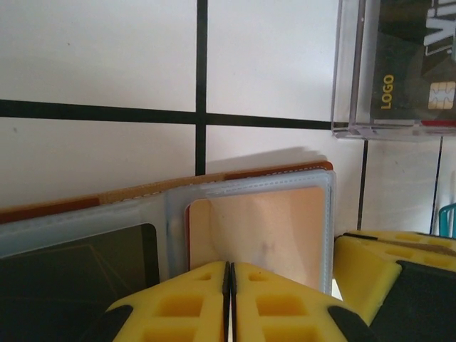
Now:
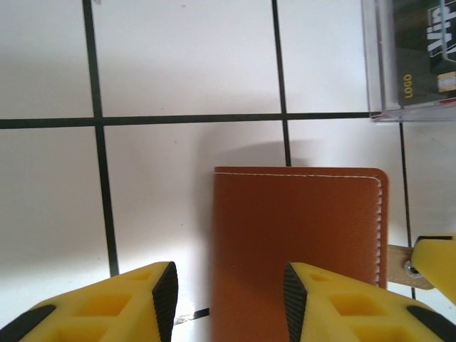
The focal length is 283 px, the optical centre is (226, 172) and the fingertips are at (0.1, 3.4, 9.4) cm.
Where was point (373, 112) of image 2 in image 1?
[337, 123]
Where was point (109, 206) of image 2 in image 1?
out of view
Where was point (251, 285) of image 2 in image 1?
out of view
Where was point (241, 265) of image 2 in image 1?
out of view
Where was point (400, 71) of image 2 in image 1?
[382, 68]
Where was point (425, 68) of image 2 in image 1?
[415, 70]
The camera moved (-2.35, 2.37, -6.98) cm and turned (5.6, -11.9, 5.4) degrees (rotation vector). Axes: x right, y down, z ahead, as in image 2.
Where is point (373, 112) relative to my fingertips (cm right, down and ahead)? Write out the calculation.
Same point in image 1: (337, 123)
Lens distortion: small
Without the rotation = (337, 123) rotated by (-5.6, 11.9, -5.4) degrees = (405, 133)
Parallax in x = 405 − 373 = 32 px
Pixels from centre = 405 − 226 = 179 px
Depth = (focal length × move right − pixels from centre × move ahead) / parallax = (283 × (-2.35) − 179 × (-6.98)) / 32 = (-665.05 − (-1249.42)) / 32 = 584.37 / 32 = 18.3 cm
Right of the camera = (x − centre x) × depth / focal length = (373 − 226) × 18.3 / 283 = 9.5 cm
Down from the camera = (y − centre y) × depth / focal length = (112 − 172) × 18.3 / 283 = -3.9 cm
Offset = (right, down, depth) − fingertips = (9.5, -3.9, 18.3) − (0.1, 3.4, 9.4) = (9.4, -7.3, 8.9) cm
Between the fingers? no
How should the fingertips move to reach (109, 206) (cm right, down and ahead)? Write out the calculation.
Same point in image 1: out of view, so can't triangulate
Depth by eye ≈ 12.9 cm
Right of the camera = (x − centre x) × depth / focal length = (109 − 226) × 12.9 / 283 = -5.3 cm
Down from the camera = (y − centre y) × depth / focal length = (206 − 172) × 12.9 / 283 = 1.5 cm
Offset = (right, down, depth) − fingertips = (-5.3, 1.5, 12.9) − (0.1, 3.4, 9.4) = (-5.4, -1.9, 3.5) cm
Between the fingers? no
